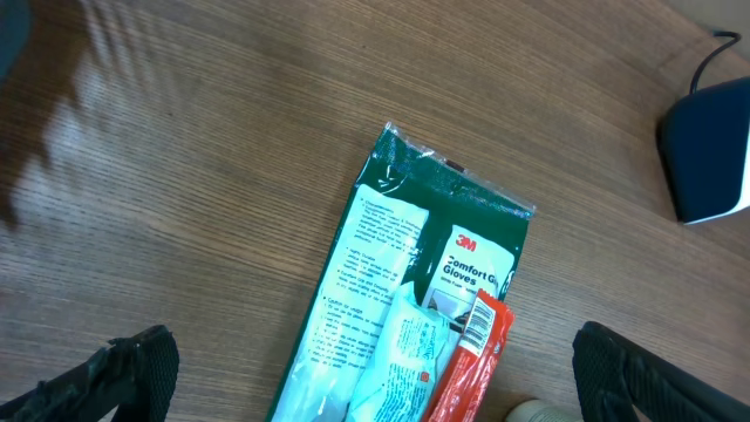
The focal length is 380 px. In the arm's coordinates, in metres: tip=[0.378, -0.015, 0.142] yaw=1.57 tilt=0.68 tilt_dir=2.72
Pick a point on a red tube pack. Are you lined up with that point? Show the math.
Red tube pack: at (470, 363)
Going straight down, the gripper lands at: (296, 300)
Offset right in the image: about 0.095 m
Offset up in the image: about -0.033 m
Image right, in the arm's axes = (cos(yaw), sin(yaw)) = (cos(1.57), sin(1.57)) = (0.001, 1.000)
Image up, in the arm's axes = (-sin(yaw), cos(yaw)) = (-1.000, 0.001)
Move = offset right * image right + offset up * image up = 0.095 * (0.001, 1.000) + (-0.033) * (-1.000, 0.001) = (0.033, 0.095) m
Target = tip + move = (0.378, -0.015) + (0.033, 0.095) = (0.411, 0.080) m
Distance to move = sqrt(0.033^2 + 0.095^2) = 0.101 m
Lined up (within 0.02 m)? 0.101 >= 0.02, so no
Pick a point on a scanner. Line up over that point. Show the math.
Scanner: at (709, 152)
Going straight down, the gripper lands at: (296, 300)
Offset right in the image: about 0.339 m
Offset up in the image: about 0.123 m
Image right, in the arm's axes = (cos(yaw), sin(yaw)) = (cos(1.57), sin(1.57)) = (0.001, 1.000)
Image up, in the arm's axes = (-sin(yaw), cos(yaw)) = (-1.000, 0.001)
Move = offset right * image right + offset up * image up = 0.339 * (0.001, 1.000) + 0.123 * (-1.000, 0.001) = (-0.123, 0.339) m
Target = tip + move = (0.378, -0.015) + (-0.123, 0.339) = (0.255, 0.324) m
Distance to move = sqrt((-0.123)^2 + 0.339^2) = 0.361 m
Lined up before the move (within 0.02 m)? 0.361 >= 0.02, so no
